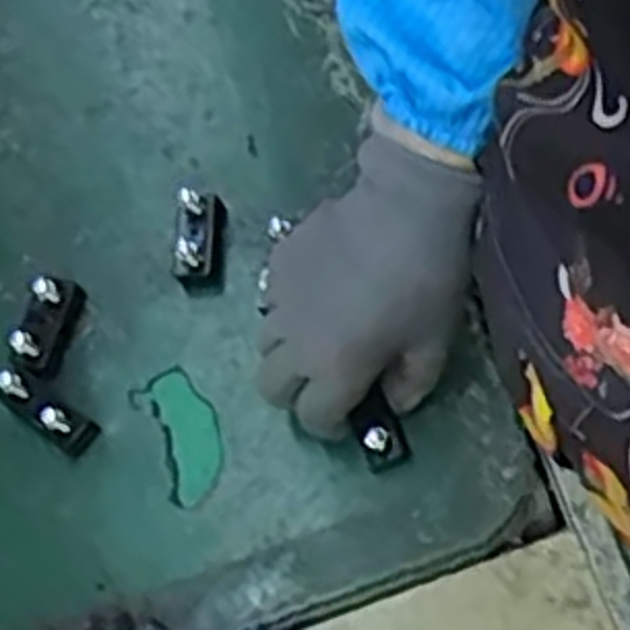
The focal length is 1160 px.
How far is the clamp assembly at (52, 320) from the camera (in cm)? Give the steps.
Opposite edges: (65, 279), (27, 372)
True size ≈ 5.1 cm
Apparent size = √((65 - 27)² + (372 - 279)²) = 100 px
Depth = focal length · true size / apparent size = 1160 · 5.1 / 100 = 59.2 cm
